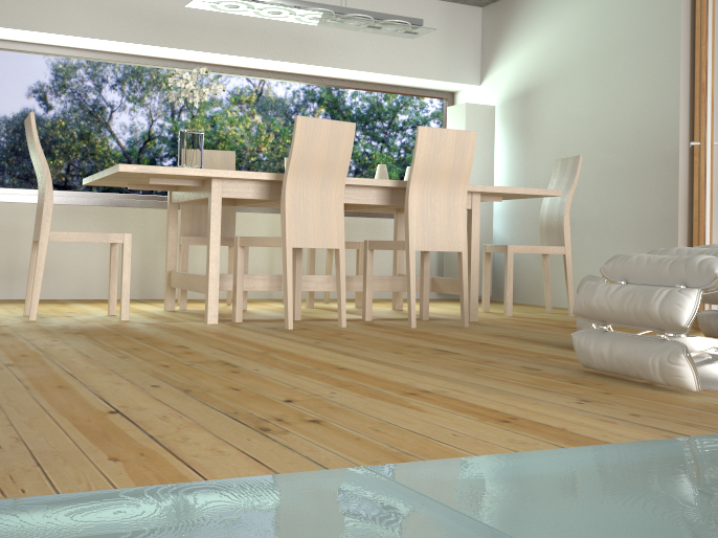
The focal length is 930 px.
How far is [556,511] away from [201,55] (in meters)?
5.85

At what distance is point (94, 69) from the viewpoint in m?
6.69

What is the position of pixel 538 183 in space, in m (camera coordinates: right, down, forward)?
(1.36, -0.65, 7.04)

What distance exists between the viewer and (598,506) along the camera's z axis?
1466 millimetres

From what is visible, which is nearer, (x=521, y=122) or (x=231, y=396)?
(x=231, y=396)

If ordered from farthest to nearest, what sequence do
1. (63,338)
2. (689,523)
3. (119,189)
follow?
(119,189) → (63,338) → (689,523)

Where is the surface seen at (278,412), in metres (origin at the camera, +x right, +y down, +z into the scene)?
(-0.19, 0.34, 2.20)

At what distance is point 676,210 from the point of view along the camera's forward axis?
583cm

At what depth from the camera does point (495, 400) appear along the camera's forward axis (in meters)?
2.47

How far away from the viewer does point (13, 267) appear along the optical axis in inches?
240

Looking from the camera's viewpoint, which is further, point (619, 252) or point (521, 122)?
point (521, 122)

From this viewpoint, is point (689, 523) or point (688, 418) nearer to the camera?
point (689, 523)

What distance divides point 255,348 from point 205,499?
214 centimetres

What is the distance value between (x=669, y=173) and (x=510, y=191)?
1354mm

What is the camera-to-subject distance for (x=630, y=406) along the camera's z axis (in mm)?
2431

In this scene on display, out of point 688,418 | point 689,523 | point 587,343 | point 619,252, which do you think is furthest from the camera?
point 619,252

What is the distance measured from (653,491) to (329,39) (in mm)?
5957

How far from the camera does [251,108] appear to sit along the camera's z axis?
23.8ft

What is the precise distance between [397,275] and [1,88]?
3.07 meters

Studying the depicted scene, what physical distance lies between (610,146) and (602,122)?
190 mm

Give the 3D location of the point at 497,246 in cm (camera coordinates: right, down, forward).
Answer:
(87, -14, 586)

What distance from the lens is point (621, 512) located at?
143 cm

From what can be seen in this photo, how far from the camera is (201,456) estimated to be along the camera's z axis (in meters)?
1.72
